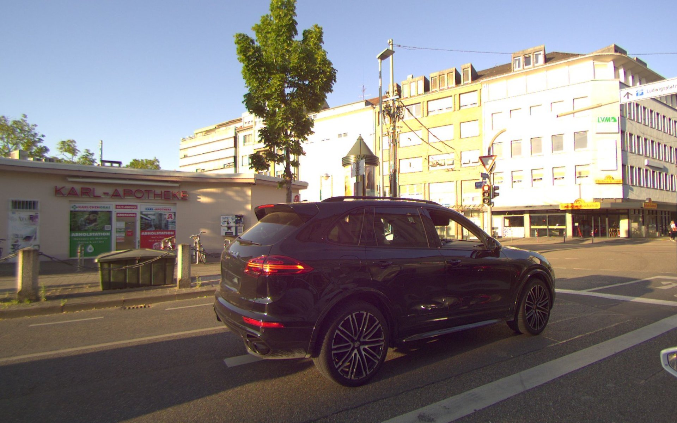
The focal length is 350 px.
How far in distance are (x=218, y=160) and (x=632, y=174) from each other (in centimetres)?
5832

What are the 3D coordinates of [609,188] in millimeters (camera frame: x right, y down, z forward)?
(24694, -2300, 31973)

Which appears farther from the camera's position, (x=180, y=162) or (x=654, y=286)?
(x=180, y=162)

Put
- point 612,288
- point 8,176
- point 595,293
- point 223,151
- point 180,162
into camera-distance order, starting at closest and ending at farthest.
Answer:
point 595,293 → point 612,288 → point 8,176 → point 223,151 → point 180,162

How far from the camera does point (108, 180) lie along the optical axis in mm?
16038

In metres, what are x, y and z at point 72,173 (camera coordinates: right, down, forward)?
(-11.78, -1.70, 15.25)

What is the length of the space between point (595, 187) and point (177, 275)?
36.4m

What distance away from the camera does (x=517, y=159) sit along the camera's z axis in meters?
35.5

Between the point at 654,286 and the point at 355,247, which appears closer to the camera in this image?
the point at 355,247

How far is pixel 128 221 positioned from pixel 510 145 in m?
38.2

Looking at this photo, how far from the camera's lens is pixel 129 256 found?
325 inches

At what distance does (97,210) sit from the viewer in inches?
624

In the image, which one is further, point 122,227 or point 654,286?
point 122,227

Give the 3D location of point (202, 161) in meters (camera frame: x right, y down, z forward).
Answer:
(-25.86, -9.42, 64.91)

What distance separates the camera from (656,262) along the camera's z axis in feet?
38.7

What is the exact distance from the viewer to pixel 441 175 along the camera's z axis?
40.0 m

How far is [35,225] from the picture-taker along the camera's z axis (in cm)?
1445

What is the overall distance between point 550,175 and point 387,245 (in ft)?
121

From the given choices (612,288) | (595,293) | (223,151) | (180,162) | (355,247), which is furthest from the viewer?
(180,162)

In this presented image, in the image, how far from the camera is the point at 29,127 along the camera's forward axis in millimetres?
27346

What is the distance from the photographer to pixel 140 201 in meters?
16.7

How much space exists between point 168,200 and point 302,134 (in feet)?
33.7

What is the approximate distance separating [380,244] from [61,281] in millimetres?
9306
